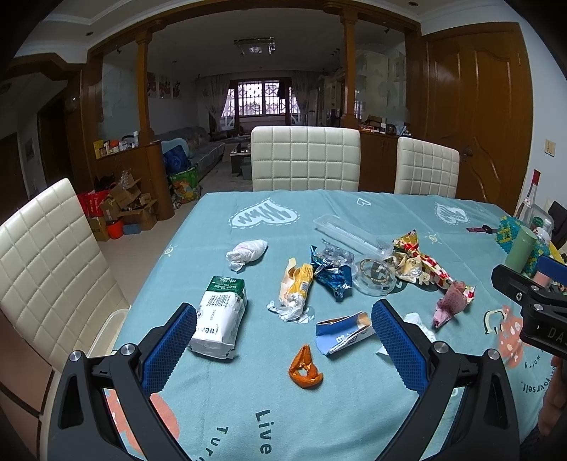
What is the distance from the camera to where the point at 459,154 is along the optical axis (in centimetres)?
124.9

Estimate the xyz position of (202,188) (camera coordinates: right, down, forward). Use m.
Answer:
(-1.166, -0.747, 2.913)

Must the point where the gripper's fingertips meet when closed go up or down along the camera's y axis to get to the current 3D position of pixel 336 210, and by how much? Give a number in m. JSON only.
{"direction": "up", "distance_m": 0.113}

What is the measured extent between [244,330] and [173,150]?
2.774 m

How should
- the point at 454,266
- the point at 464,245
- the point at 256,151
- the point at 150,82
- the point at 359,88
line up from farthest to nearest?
the point at 150,82 → the point at 359,88 → the point at 256,151 → the point at 464,245 → the point at 454,266

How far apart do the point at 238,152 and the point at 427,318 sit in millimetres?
3488

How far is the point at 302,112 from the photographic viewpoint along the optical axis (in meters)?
4.891

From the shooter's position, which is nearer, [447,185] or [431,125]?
[447,185]

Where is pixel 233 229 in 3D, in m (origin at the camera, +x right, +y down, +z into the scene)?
(-0.111, -0.024, 0.474)

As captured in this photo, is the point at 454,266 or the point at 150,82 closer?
the point at 454,266

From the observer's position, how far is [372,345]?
0.237m

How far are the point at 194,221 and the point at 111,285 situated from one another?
39.5cm

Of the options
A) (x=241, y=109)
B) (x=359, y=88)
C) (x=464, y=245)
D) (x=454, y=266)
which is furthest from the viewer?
(x=241, y=109)

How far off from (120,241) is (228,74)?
5016 mm

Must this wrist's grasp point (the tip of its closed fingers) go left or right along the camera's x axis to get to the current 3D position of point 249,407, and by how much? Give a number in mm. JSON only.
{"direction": "left", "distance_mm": 35}

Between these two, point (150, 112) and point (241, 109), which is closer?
point (150, 112)

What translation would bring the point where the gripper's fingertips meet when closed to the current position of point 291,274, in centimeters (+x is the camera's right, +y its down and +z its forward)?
(1.1, 1.7, 19.9)

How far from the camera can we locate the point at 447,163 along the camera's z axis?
30.12 inches

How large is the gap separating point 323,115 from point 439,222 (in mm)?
4914

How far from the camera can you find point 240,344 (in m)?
0.244

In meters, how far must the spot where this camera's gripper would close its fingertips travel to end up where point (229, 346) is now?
0.131

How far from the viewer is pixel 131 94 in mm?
1715

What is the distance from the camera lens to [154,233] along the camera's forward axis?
191.4 centimetres

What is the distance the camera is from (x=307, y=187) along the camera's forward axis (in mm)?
777

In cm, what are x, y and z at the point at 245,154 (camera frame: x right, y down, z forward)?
(-58.6, -131.9, 310.8)

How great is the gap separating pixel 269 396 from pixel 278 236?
0.314 metres

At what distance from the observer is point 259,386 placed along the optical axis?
7.78 inches
